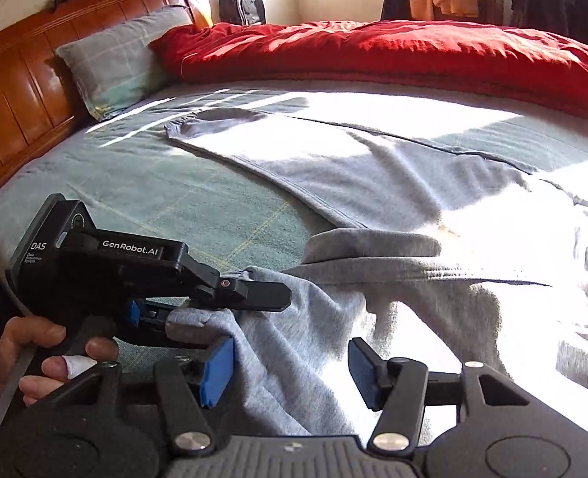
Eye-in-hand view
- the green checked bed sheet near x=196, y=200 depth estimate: 45 centimetres
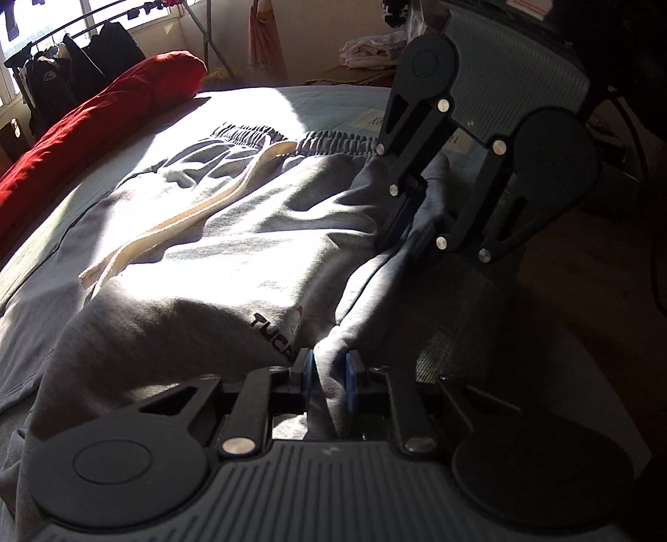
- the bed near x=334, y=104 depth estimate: 44 centimetres
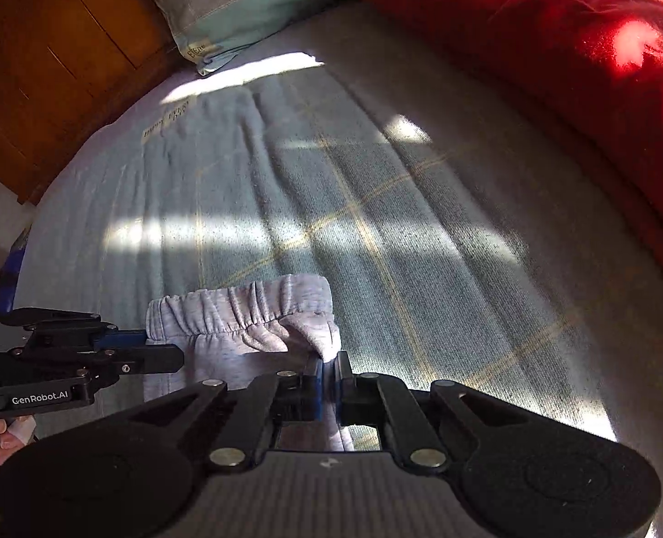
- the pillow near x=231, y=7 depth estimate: 46 centimetres
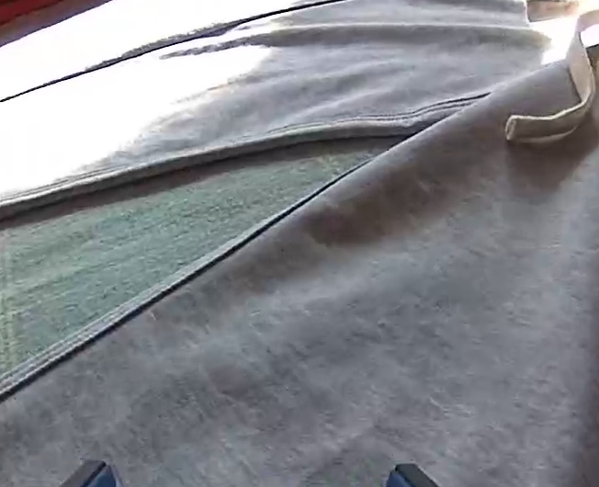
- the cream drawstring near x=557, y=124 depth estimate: 29 centimetres
